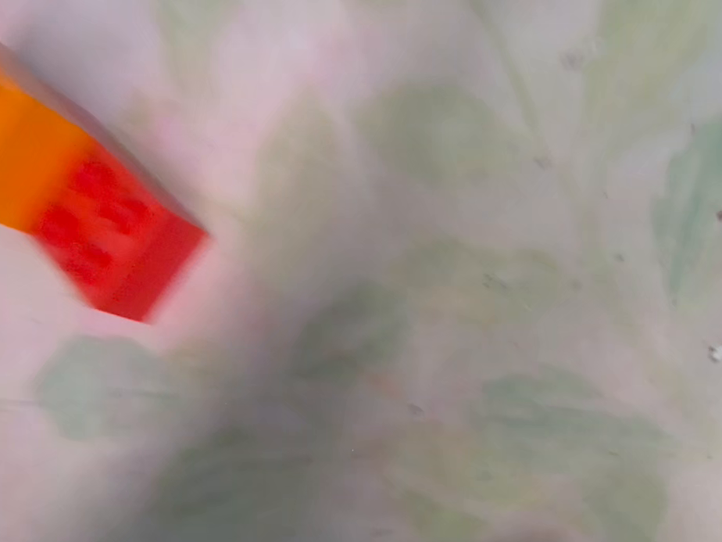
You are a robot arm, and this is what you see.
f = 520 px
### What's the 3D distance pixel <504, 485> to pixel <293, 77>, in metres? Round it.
0.12 m

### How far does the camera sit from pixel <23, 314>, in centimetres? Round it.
18 cm

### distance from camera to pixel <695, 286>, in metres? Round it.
0.11 m

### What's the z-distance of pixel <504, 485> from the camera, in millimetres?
112 mm

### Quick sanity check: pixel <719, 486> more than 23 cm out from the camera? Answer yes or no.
No

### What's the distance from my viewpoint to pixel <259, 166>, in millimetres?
158 mm

